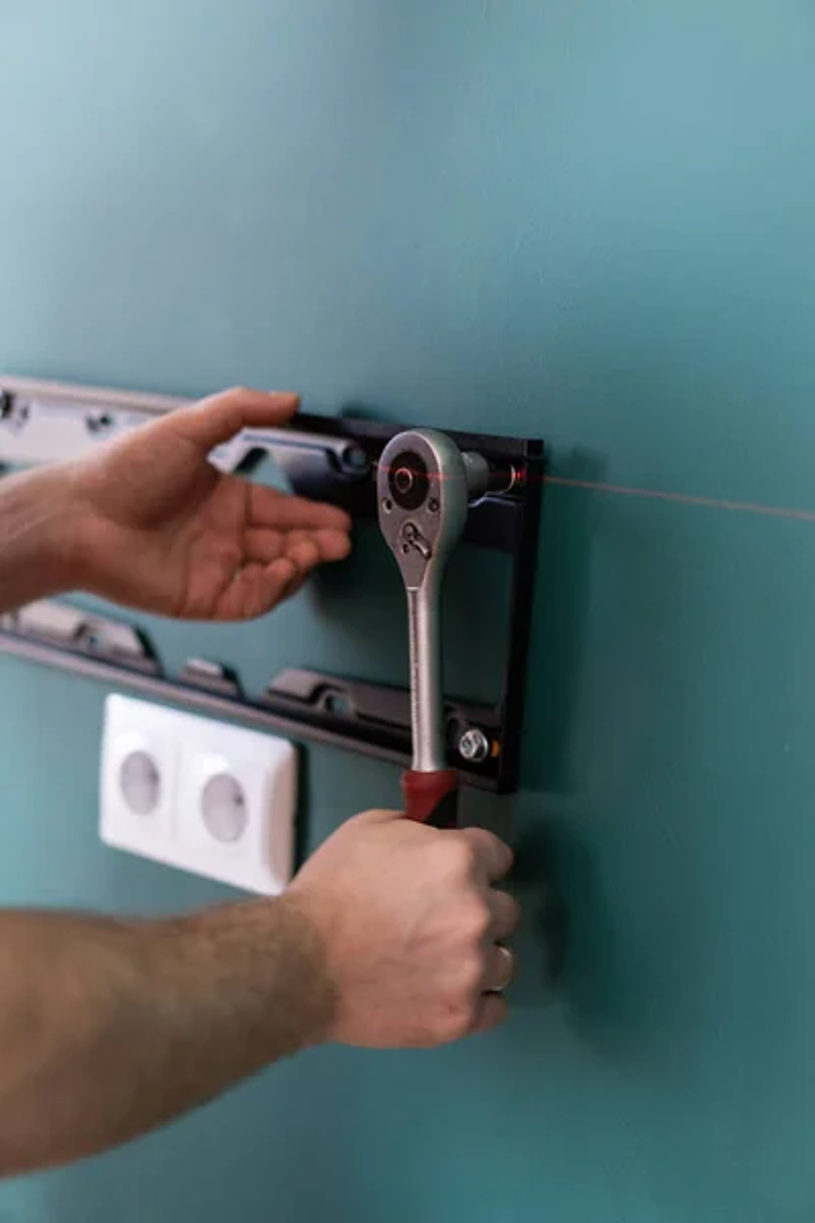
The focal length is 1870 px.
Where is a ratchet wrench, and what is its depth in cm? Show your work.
Position in the image: (422, 561)
Edge pixels: (426, 431), (430, 822)
Size in pixels = sqrt((430 - 426)^2 + (822 - 431)^2) = 391 px
Physical size ≈ 16.8 cm
Distance from the camera = focal length * physical size / size in pixels = 1870 * 16.8 / 391 = 80.3 cm
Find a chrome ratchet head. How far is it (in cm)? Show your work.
Position in the image: (422, 502)
Edge pixels: (420, 588), (422, 429)
Size in pixels = sqrt((422 - 420)^2 + (588 - 429)^2) = 159 px
Physical size ≈ 6.8 cm
Distance from the camera = focal length * physical size / size in pixels = 1870 * 6.8 / 159 = 80.0 cm
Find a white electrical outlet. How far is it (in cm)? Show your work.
Position in the image: (198, 795)
Edge pixels: (104, 738), (292, 851)
Size in pixels = sqrt((292 - 104)^2 + (851 - 738)^2) = 219 px
Physical size ≈ 11.4 cm
Distance from the camera = focal length * physical size / size in pixels = 1870 * 11.4 / 219 = 97.3 cm
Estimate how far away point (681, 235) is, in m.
0.779
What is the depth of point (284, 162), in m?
0.902
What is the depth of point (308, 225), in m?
0.897
